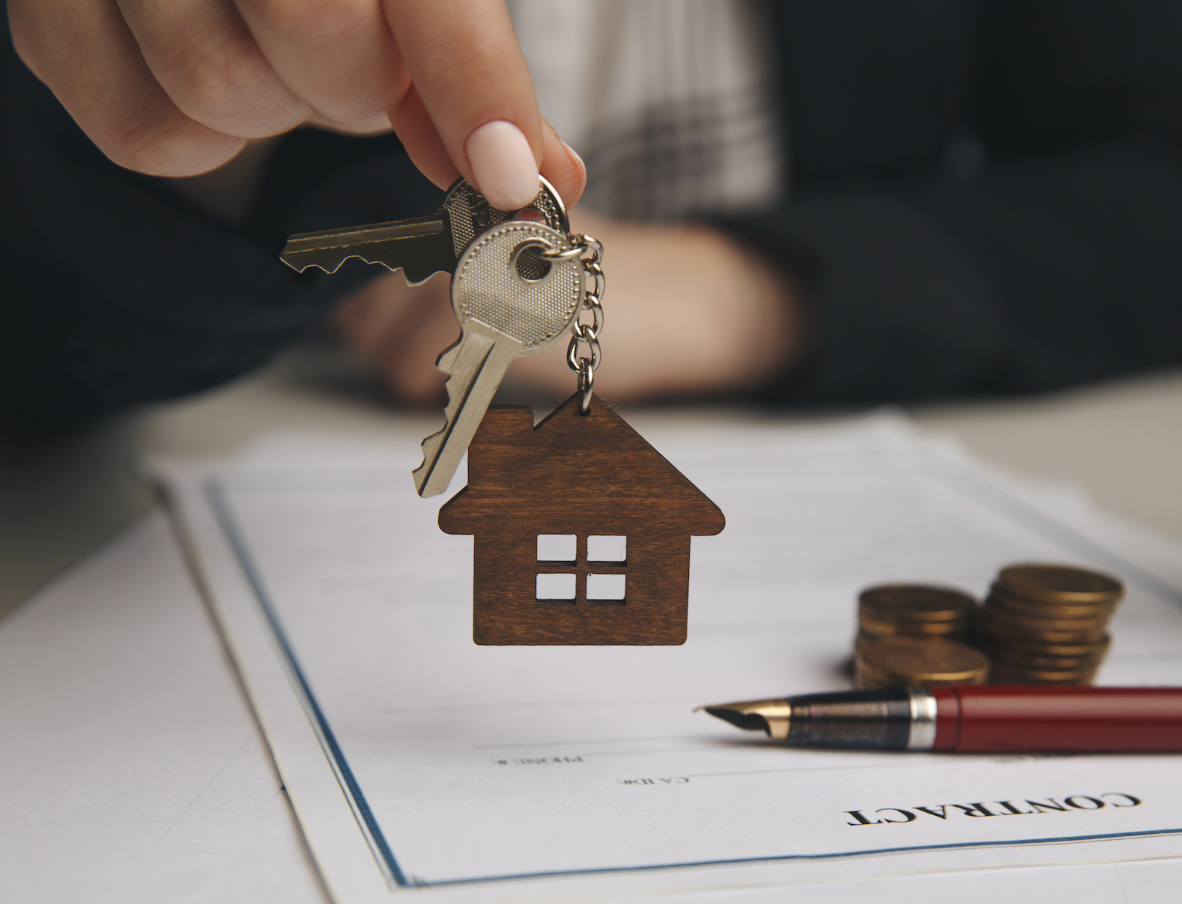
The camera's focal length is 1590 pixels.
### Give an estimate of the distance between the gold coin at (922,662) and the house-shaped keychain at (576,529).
approximately 7.4 cm

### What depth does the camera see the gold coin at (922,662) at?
approximately 30.0 cm

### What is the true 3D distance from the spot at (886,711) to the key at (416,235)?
approximately 11.7 cm

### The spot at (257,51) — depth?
approximately 27.6 cm

